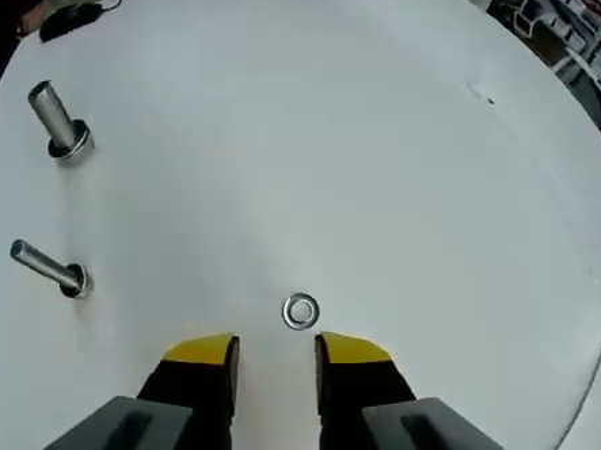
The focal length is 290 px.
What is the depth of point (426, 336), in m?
0.138
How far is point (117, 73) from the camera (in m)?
0.233
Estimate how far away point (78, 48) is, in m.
0.269
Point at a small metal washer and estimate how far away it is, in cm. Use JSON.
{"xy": [299, 298], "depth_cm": 14.8}
